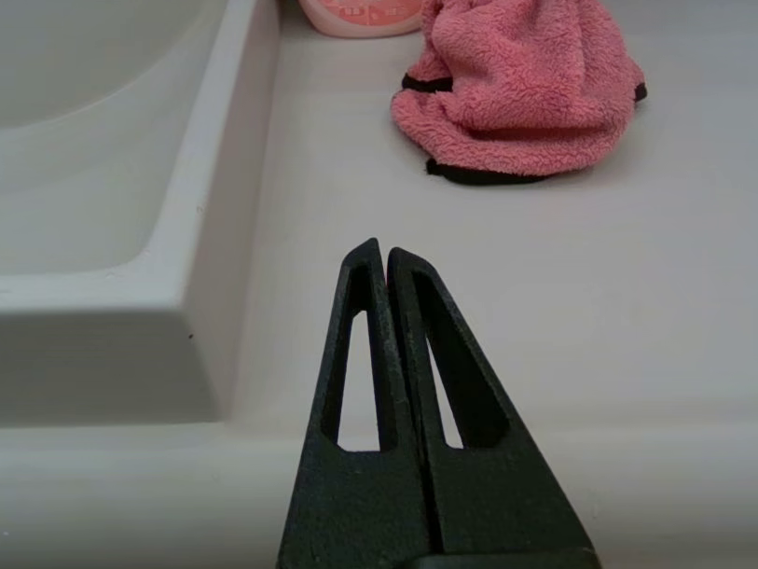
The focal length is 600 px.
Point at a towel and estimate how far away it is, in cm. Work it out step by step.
Location: (521, 81)
Edges: (413, 143), (612, 16)
Apparent span = √((612 − 413)² + (143 − 16)²) = 236 px
Real span ≈ 12.1 cm
Depth = focal length × real span / apparent span = 600 × 12.1 / 236 = 30.8 cm
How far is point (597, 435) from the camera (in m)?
0.201
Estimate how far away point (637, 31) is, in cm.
40.9
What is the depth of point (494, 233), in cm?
27.6
